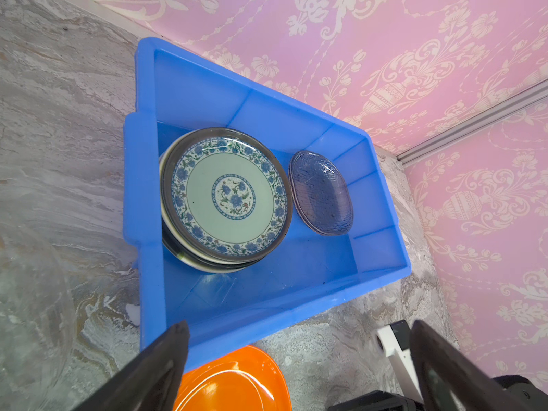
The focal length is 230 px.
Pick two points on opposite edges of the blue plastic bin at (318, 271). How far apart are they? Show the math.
True size ≈ 24.2 cm
Edge pixels: (206, 60), (282, 328)
Size in pixels = √((282 − 206)² + (328 − 60)²) = 279 px
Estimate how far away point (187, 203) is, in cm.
23.9
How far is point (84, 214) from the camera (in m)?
0.21
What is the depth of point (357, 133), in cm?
40.3
